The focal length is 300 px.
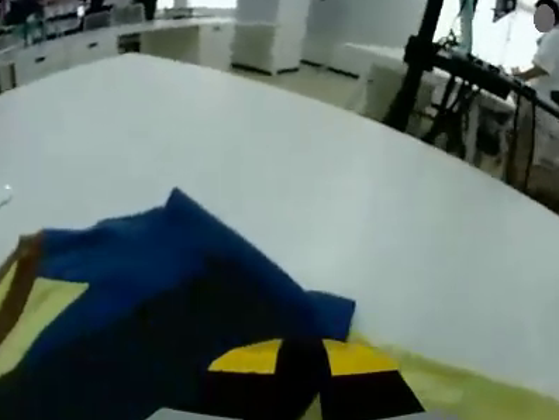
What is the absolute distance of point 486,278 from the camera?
188 mm

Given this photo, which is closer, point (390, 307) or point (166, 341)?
point (166, 341)

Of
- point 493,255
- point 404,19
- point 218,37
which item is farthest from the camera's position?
point 404,19

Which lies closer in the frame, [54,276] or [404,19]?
[54,276]

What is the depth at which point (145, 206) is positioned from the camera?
211 mm

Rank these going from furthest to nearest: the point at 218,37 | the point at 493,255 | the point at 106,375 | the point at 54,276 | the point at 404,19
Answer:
1. the point at 404,19
2. the point at 218,37
3. the point at 493,255
4. the point at 54,276
5. the point at 106,375

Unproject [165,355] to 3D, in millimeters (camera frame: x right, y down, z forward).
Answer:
(-54, 67, 120)

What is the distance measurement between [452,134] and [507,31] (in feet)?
9.21

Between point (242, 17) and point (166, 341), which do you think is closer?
point (166, 341)

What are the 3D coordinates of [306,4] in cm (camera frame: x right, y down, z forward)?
(33.3, -298.5, 360.7)

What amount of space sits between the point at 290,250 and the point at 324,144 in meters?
0.18

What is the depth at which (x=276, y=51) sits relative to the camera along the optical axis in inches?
145.47

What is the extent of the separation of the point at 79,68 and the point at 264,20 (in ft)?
12.14

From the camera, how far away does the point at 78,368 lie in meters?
0.10

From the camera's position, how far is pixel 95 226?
181 mm

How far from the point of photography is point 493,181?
1.094 ft

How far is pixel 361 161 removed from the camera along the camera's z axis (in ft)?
1.01

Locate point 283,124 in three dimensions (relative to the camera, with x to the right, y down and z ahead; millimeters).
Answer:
(4, -106, 362)

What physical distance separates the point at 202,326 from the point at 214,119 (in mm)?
279

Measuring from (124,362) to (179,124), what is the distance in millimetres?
283

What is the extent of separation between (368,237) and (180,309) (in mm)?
140

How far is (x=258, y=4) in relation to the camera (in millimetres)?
3465

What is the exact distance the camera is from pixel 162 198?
0.22m
